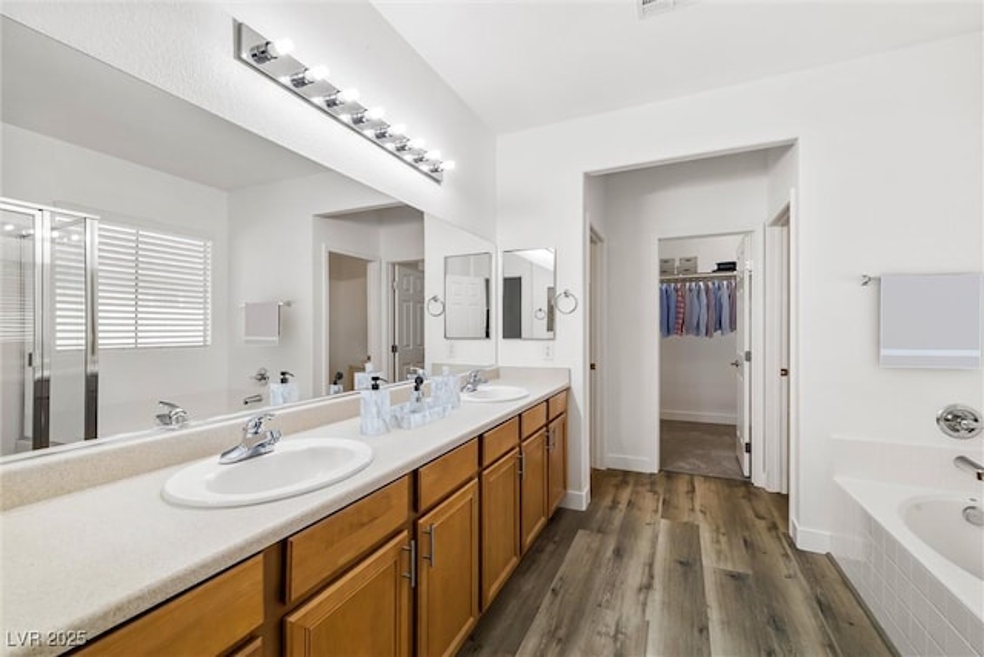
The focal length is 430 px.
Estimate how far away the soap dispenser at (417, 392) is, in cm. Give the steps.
Edge pixels: (419, 374), (416, 411)
True size ≈ 16.0 cm
Size in the image = √((419 − 416)² + (411 − 374)²) = 37 px
Depth = focal length × true size / size in the image = 430 × 16.0 / 37 = 185.9 cm
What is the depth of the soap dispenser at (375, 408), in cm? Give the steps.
Edge pixels: (375, 375), (374, 435)
True size ≈ 21.2 cm
Size in the image = √((375 − 374)² + (435 − 375)²) = 60 px
Depth = focal length × true size / size in the image = 430 × 21.2 / 60 = 151.9 cm
